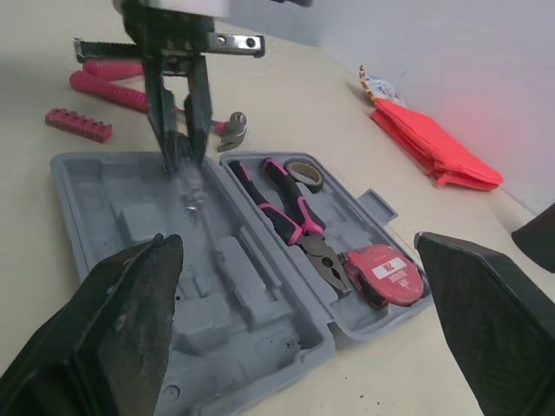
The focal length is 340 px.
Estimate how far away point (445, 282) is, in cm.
8.4
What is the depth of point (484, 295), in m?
0.07
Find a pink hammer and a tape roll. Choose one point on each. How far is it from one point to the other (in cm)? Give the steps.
Pink hammer: at (111, 90), depth: about 33.0 cm
Tape roll: at (303, 173), depth: about 34.6 cm
Difference in the image plane: about 20.5 cm
Depth difference = 34.6 - 33.0 = 1.6 cm
Straight-line distance = sqrt(difference in the image plane^2 + depth difference^2) = sqrt(20.5^2 + 1.6^2) = 20.6 cm
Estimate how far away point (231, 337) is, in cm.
18.0
